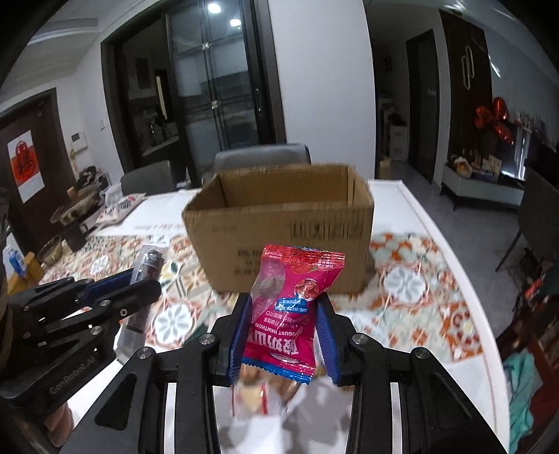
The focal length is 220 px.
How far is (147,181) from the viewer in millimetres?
866

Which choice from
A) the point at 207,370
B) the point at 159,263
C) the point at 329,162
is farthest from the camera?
the point at 329,162

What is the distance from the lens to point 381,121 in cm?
295.5

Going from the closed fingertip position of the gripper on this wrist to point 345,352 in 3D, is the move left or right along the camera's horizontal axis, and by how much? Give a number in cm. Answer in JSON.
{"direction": "right", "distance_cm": 2.2}

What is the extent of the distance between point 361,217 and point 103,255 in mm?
681

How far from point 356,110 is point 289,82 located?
1.501 feet

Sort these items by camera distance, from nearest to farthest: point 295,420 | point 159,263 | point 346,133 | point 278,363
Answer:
point 278,363 → point 159,263 → point 295,420 → point 346,133

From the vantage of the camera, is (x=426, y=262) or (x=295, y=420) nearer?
(x=295, y=420)

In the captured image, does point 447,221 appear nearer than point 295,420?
No

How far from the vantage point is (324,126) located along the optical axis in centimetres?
123.0

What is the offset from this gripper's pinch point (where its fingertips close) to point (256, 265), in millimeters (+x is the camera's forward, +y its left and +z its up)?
(156, 36, 3)

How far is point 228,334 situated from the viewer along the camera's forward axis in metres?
0.08

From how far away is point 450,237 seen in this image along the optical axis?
1.44 metres

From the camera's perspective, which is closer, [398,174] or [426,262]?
[426,262]

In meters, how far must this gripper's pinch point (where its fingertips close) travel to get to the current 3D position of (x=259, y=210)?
0.13

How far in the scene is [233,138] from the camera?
1.47 metres

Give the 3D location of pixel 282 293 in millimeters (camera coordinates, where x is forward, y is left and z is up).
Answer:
(112, 1, -28)

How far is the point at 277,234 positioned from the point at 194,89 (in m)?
1.64

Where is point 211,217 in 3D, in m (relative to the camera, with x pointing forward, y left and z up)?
(0.243, 0.084, 0.028)

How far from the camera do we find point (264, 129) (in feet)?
4.52

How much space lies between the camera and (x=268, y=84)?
1.10 meters

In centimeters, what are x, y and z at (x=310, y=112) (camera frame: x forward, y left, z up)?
(118.9, -17.1, 81.3)

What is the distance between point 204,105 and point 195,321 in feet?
5.25

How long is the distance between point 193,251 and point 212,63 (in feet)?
4.89

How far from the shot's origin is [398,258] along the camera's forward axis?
355 millimetres

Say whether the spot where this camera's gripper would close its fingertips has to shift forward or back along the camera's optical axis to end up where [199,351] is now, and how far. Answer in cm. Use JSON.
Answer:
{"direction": "back", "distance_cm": 6.3}

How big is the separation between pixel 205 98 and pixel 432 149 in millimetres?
2685
